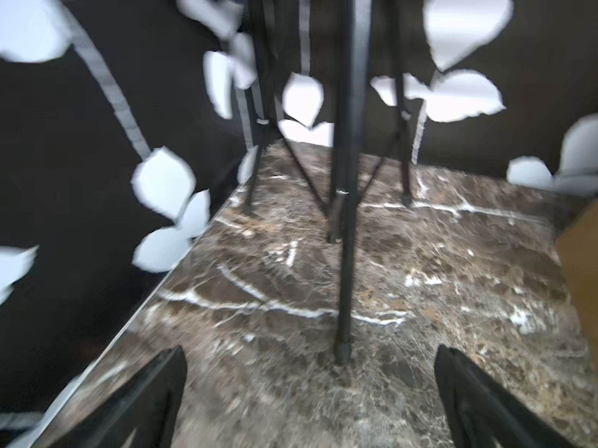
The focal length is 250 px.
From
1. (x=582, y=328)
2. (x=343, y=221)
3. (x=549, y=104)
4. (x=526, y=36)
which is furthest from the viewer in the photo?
(x=549, y=104)

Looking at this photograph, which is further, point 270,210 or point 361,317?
point 270,210

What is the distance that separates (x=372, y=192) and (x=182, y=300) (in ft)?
1.00

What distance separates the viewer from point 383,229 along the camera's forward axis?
1.158ft

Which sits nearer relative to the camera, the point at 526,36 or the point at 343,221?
the point at 343,221

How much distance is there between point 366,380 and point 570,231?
0.31m

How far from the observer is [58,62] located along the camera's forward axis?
0.22m

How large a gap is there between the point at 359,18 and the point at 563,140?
1.471 feet

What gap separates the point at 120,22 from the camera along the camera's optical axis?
0.26m

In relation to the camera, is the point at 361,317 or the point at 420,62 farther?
the point at 420,62

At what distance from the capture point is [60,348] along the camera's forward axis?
272 mm

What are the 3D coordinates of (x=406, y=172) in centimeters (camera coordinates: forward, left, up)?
(33.1, -14.7, 6.5)

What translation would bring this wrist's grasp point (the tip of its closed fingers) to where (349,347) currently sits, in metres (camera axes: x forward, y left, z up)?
(0.138, -0.041, -0.059)

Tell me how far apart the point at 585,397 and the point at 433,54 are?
0.41m

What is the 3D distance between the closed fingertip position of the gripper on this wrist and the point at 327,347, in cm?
17.5

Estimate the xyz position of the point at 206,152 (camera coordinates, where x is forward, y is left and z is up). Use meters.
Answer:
(0.391, 0.140, 0.103)

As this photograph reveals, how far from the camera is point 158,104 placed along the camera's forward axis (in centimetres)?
30.5

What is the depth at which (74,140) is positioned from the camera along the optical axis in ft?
0.80

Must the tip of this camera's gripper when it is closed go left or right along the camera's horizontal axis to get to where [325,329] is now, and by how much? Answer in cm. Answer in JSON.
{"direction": "right", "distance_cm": 2.3}

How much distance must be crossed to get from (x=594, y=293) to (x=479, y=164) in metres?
0.25

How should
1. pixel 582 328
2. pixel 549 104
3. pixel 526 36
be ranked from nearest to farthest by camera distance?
1. pixel 582 328
2. pixel 526 36
3. pixel 549 104

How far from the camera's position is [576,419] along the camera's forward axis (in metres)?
0.20

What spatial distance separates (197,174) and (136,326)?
0.20 metres

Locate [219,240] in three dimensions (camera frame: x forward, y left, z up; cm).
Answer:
(35.5, 10.7, -2.1)

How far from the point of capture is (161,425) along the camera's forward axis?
0.279 feet

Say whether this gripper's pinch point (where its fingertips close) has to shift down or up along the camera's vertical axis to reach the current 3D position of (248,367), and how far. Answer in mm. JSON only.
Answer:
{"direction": "down", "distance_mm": 81}

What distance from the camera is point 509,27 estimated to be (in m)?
0.31
